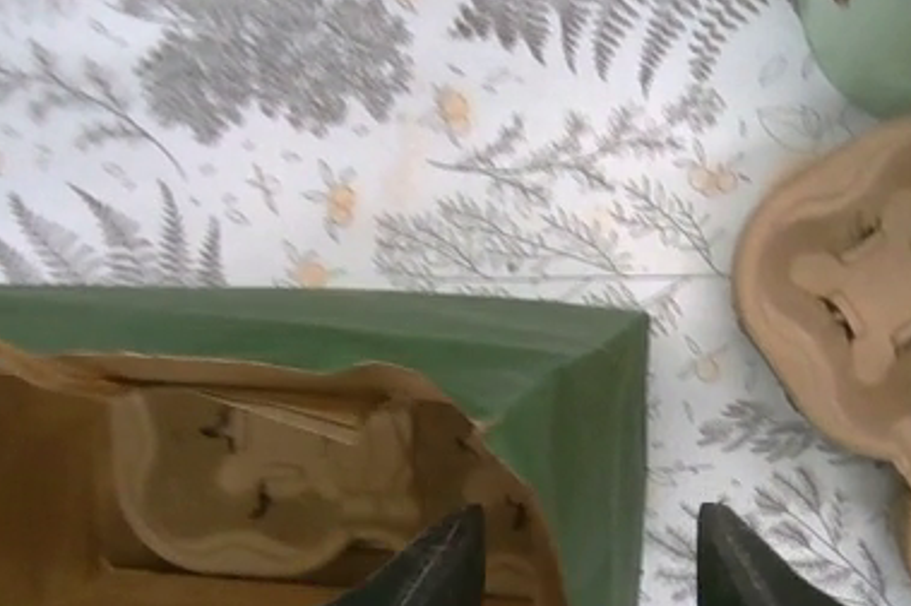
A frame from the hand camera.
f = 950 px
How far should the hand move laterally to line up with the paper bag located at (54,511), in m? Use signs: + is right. -0.195
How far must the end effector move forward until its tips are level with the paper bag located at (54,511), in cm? 10.6
